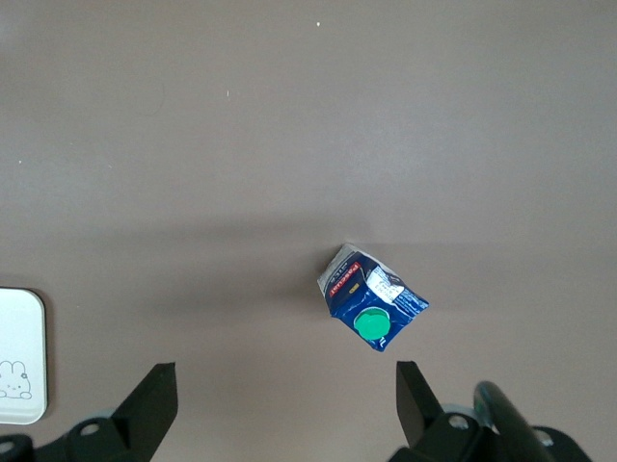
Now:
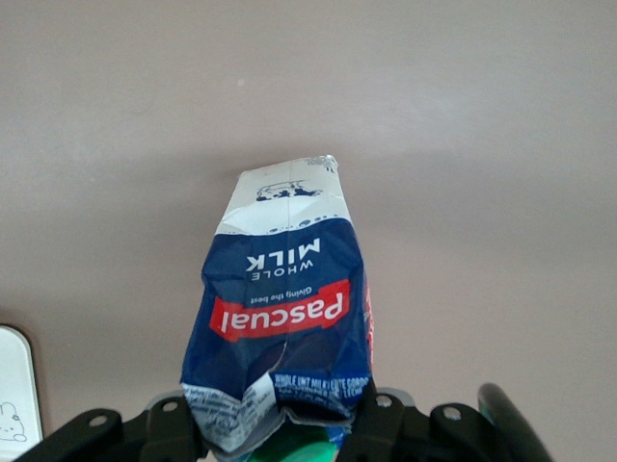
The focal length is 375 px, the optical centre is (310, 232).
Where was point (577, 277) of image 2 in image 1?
[486, 240]
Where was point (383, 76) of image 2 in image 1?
[333, 89]
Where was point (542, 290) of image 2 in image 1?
[460, 251]
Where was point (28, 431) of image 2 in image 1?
[34, 387]
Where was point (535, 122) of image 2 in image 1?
[443, 122]
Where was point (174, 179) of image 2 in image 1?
[175, 165]
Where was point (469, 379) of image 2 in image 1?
[409, 328]
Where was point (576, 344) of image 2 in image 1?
[490, 295]
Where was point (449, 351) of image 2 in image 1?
hidden
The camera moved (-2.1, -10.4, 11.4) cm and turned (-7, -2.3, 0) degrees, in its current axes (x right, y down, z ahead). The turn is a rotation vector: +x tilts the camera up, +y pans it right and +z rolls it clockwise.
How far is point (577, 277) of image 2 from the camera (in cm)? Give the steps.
Match in image 1: (486, 240)
Lens distortion: small
With the camera's turn undone = (486, 240) rotated by (7, 2.3, 0) degrees = (506, 194)
Disparity in y = 194 − 277 = -83 px
Pixels from centre = 194 − 232 = -38 px
Depth = (focal length × move down − pixels from centre × move ahead) / disparity = (375 × (-10.4) − (-38) × 11.4) / (-83) = (-3900 − (-433.2)) / (-83) = -3466.8 / (-83) = 41.8 cm
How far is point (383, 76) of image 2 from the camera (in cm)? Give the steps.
Match in image 1: (333, 89)
Lens distortion: small
With the camera's turn undone = (333, 89) rotated by (7, 2.3, 0) degrees = (350, 33)
Disparity in y = 33 − 76 = -43 px
Pixels from centre = 33 − 232 = -199 px
Depth = (focal length × move down − pixels from centre × move ahead) / disparity = (375 × (-10.4) − (-199) × 11.4) / (-43) = (-3900 − (-2268.6)) / (-43) = -1631.4 / (-43) = 37.9 cm
